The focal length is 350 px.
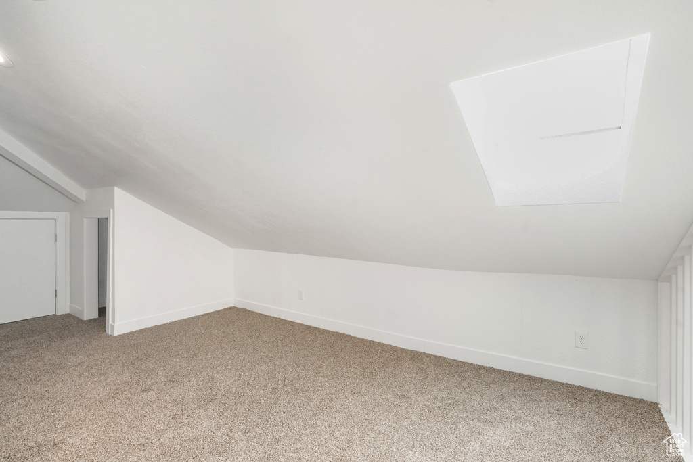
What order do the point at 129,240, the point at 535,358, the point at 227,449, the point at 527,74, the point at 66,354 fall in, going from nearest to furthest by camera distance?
the point at 527,74
the point at 227,449
the point at 535,358
the point at 66,354
the point at 129,240

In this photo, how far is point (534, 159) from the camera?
5.55 ft

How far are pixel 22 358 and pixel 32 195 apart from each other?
1906 mm

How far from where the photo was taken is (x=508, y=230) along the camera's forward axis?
6.90 feet

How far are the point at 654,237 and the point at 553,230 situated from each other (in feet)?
1.46

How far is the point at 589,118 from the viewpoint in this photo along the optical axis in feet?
4.63

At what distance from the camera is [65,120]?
252 cm

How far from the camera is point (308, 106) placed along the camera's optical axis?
161 centimetres

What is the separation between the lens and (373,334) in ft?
11.1

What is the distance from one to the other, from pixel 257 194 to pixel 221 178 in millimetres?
281

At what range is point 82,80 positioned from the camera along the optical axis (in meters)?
1.97

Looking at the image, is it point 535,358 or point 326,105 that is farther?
point 535,358

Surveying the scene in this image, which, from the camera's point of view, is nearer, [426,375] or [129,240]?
[426,375]

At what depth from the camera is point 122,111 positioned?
2.15 meters

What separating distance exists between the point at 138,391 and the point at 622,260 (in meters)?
3.19

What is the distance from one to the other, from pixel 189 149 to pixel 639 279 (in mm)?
3031

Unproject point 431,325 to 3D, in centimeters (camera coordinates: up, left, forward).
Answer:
(-80, -73, 303)

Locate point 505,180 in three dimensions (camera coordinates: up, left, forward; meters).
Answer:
(0.26, -0.82, 1.82)

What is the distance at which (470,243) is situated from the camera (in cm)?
239

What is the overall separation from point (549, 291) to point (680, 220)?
1027 millimetres

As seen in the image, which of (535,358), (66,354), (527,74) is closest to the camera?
(527,74)

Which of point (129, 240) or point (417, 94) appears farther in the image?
point (129, 240)

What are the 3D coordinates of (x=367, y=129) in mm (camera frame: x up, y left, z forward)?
(466, -95, 1631)
